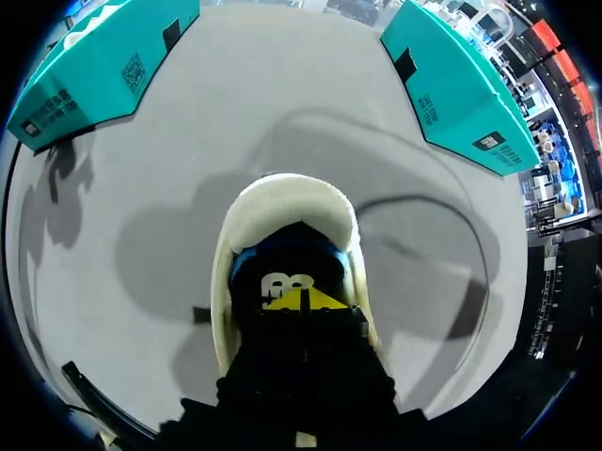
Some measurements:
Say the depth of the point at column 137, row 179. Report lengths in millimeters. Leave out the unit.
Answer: 147
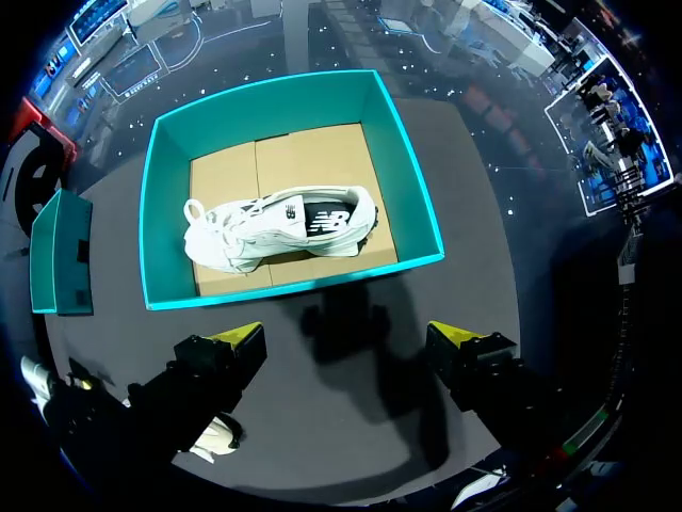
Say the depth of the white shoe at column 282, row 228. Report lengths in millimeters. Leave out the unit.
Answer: 258
